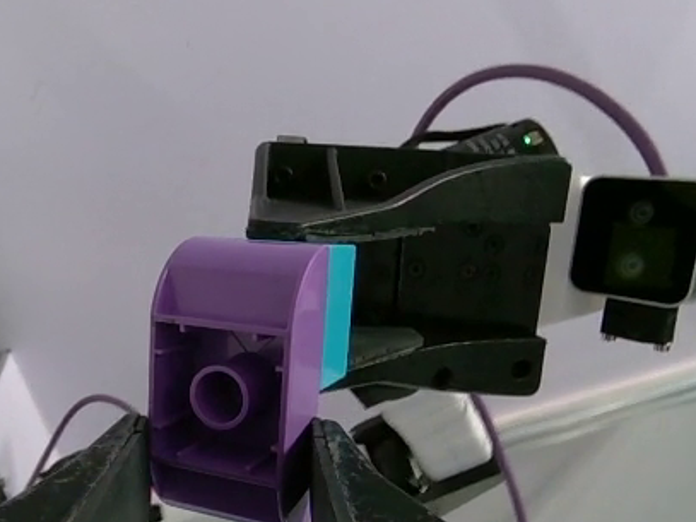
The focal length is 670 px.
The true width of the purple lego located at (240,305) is 3.6 centimeters.
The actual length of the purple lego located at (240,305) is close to 5.9 centimeters.
